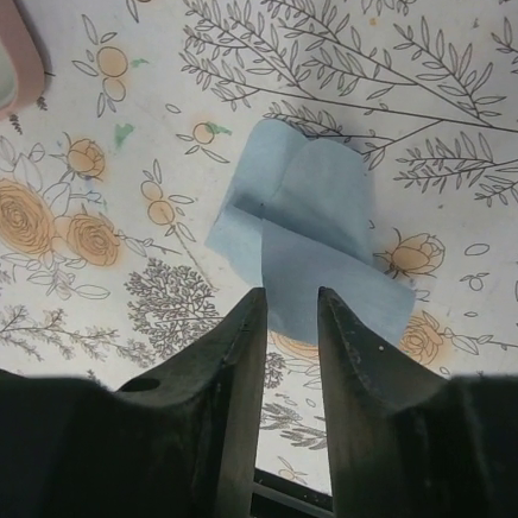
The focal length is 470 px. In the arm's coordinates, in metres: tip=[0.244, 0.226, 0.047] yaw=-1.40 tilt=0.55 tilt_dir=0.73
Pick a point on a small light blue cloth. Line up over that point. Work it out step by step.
Small light blue cloth: at (291, 227)
Spot straight below the gripper: (308, 272)
Error right in the image: about -0.008 m
Error up in the image: about 0.014 m
Image right, in the arm's axes = (cos(yaw), sin(yaw)) = (cos(-1.40), sin(-1.40)) = (0.170, -0.985)
Image up, in the arm's axes = (-sin(yaw), cos(yaw)) = (0.985, 0.170)
Move = error right * image right + error up * image up = -0.008 * (0.170, -0.985) + 0.014 * (0.985, 0.170) = (0.012, 0.010) m
Goal = tip + move = (0.244, 0.226) + (0.012, 0.010) = (0.256, 0.236) m
Distance to move = sqrt(0.012^2 + 0.010^2) = 0.016 m
Already lined up (within 0.02 m)? 0.016 < 0.02, so yes
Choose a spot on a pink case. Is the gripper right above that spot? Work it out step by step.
Pink case: at (26, 69)
Spot straight below the gripper: (308, 272)
Error right in the image: about -0.108 m
Error up in the image: about 0.068 m
Image right, in the arm's axes = (cos(yaw), sin(yaw)) = (cos(-1.40), sin(-1.40)) = (0.170, -0.985)
Image up, in the arm's axes = (-sin(yaw), cos(yaw)) = (0.985, 0.170)
Move = error right * image right + error up * image up = -0.108 * (0.170, -0.985) + 0.068 * (0.985, 0.170) = (0.049, 0.118) m
Goal = tip + move = (0.244, 0.226) + (0.049, 0.118) = (0.293, 0.344) m
Distance to move = sqrt(0.049^2 + 0.118^2) = 0.128 m
Lined up (within 0.02 m)? 0.128 >= 0.02, so no
